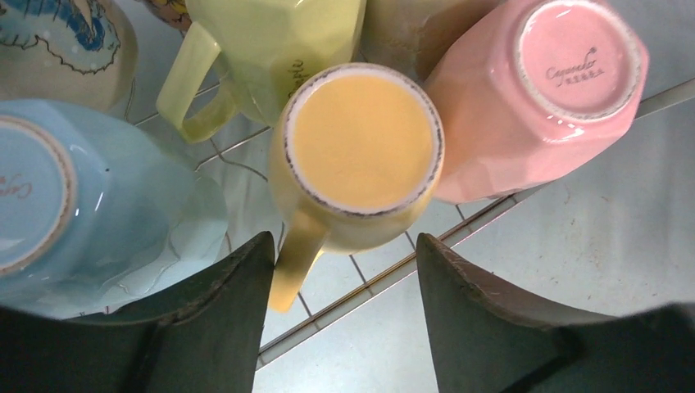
Do we move right or left to line up with the light blue cup?

left

In the approach direction, what's the distance between the fingertips and the pink mug at (534, 85)?

0.9 inches

Would you need to slide right to line up with the pink mug at (534, 85)? (Y/N)

Y

Distance from the end of the fingers to the yellow mug at (356, 155), please.

1.9 inches

